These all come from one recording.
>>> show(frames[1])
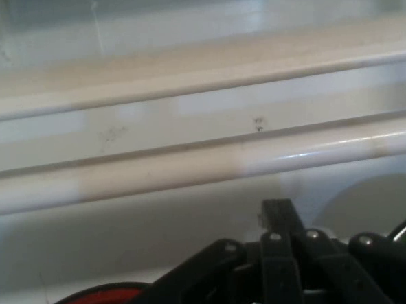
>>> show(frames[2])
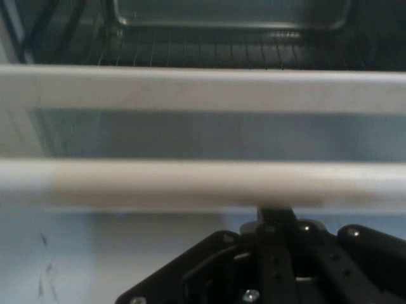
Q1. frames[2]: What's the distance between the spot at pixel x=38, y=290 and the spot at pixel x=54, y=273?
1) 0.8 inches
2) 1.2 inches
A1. 1) 0.8 inches

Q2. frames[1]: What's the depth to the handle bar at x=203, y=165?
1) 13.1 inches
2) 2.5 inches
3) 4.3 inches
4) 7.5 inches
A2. 4) 7.5 inches

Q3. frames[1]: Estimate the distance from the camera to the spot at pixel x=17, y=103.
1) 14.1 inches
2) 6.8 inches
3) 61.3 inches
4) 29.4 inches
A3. 2) 6.8 inches

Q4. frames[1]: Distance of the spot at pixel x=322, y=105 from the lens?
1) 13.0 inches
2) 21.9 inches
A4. 1) 13.0 inches

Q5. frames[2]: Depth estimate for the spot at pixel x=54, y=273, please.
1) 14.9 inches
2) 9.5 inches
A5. 1) 14.9 inches

